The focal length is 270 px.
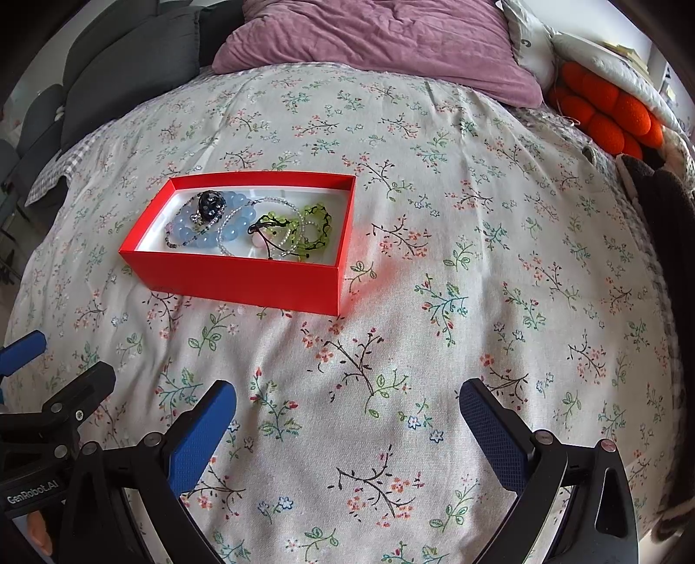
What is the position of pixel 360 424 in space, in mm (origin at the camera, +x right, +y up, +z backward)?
(7, -75, -157)

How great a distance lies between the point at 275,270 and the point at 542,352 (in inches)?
8.24

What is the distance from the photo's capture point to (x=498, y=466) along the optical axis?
0.224ft

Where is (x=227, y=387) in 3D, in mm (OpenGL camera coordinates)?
(-50, -34, -100)

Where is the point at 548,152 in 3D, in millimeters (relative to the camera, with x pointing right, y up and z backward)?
(312, 239, -278)

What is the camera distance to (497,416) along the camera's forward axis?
7.6cm

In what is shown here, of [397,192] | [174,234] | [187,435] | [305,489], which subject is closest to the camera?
[187,435]

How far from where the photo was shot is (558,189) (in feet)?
0.88

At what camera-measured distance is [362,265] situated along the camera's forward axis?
0.22 meters

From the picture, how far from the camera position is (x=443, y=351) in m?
0.18

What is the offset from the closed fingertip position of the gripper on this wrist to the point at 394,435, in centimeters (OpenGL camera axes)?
(2.8, -4.6, -2.4)

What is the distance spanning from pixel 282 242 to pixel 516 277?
20.3 centimetres

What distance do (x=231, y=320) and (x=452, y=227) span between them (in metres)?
0.21

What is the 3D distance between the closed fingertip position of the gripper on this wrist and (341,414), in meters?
0.04

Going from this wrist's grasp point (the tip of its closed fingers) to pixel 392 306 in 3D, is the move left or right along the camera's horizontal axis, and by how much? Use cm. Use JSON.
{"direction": "right", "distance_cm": 3.1}

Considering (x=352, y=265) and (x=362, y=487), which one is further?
(x=352, y=265)

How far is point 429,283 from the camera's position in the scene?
201mm

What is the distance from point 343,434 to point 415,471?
52mm

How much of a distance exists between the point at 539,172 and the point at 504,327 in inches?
10.41

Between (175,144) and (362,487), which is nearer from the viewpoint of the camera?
(362,487)

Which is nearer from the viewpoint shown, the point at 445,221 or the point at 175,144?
the point at 445,221

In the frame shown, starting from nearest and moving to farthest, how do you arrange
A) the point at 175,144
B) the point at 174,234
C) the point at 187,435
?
the point at 187,435 < the point at 174,234 < the point at 175,144

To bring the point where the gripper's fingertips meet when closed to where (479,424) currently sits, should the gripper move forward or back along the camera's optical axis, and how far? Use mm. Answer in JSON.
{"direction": "back", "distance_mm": 44}

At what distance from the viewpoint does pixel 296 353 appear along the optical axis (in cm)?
17.8

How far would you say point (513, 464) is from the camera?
0.06 m

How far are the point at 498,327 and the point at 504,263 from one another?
71 mm

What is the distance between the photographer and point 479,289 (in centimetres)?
20.7
